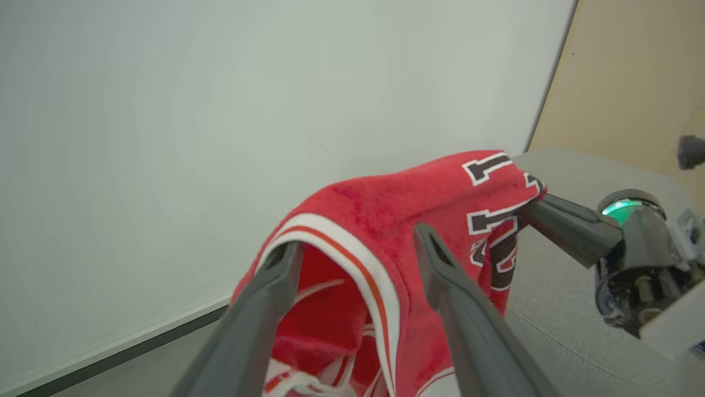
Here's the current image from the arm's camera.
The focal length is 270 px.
So how far away from us is the spot at <210, 182> in this picture?
1: 57.2 cm
2: 37.4 cm
3: 87.6 cm
4: 134.2 cm
-> 1
So how far away from us is the spot at <288, 103> in this picture?
1: 97.5 cm
2: 60.9 cm
-> 2
So how far away from us is the spot at <455, 30> in this picture?
1: 44.5 cm
2: 82.6 cm
-> 2
So how far away from us is the spot at <145, 272> in this picture?
1: 32.7 cm
2: 56.1 cm
-> 2
So how far away from us is the spot at <480, 106> in this picture?
1: 108.8 cm
2: 218.9 cm
3: 26.8 cm
4: 54.0 cm
-> 1
So how far away from us is the spot at <162, 54> in this picture?
1: 201.2 cm
2: 43.8 cm
3: 93.9 cm
4: 20.5 cm
-> 2
